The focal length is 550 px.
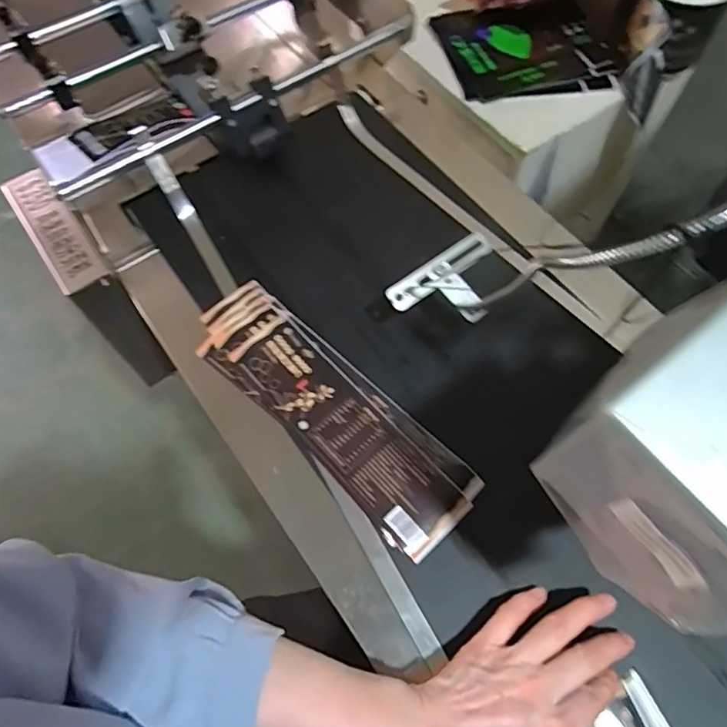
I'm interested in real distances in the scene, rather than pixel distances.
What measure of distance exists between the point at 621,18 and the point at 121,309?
0.843 m

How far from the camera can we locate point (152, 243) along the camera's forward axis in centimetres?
61.3

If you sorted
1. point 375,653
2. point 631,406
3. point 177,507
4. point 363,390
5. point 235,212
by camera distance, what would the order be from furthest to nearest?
point 177,507 > point 235,212 > point 363,390 > point 375,653 > point 631,406

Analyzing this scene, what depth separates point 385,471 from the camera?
443mm

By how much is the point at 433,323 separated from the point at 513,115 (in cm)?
48.5

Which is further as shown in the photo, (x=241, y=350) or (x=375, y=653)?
(x=241, y=350)

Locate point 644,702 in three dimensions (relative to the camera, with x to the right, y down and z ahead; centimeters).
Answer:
(19.5, 23.5, 38.0)

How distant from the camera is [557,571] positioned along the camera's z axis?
43.2cm

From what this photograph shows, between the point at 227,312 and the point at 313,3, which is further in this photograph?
the point at 313,3

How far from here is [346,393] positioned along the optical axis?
47.3cm

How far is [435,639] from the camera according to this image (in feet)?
1.318

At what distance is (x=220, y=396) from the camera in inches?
24.22

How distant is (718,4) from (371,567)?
0.869 m

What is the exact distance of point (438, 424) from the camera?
1.554 ft

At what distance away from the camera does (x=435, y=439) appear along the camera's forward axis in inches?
18.35

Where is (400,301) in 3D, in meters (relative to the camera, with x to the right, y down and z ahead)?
(0.031, -0.052, 0.457)

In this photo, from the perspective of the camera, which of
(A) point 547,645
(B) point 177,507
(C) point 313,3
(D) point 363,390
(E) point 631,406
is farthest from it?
(B) point 177,507

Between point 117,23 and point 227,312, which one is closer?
point 227,312

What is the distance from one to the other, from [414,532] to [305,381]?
0.156 metres

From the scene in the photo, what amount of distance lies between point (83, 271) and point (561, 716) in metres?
0.528

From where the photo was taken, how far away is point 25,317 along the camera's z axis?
4.060 feet

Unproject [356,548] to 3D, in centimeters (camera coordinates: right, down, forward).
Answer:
(-0.6, 14.6, 43.1)

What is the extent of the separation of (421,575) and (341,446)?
118 millimetres
